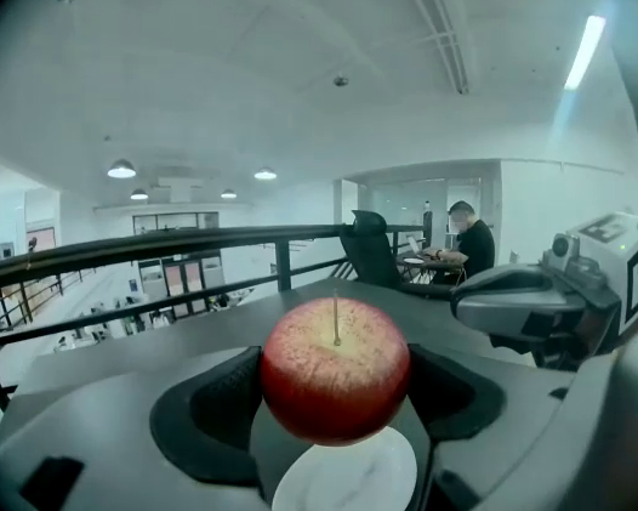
Point to an apple. If something is missing from the image, reply 'unknown'.
Answer:
(335,367)
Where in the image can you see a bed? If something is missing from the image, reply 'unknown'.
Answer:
unknown
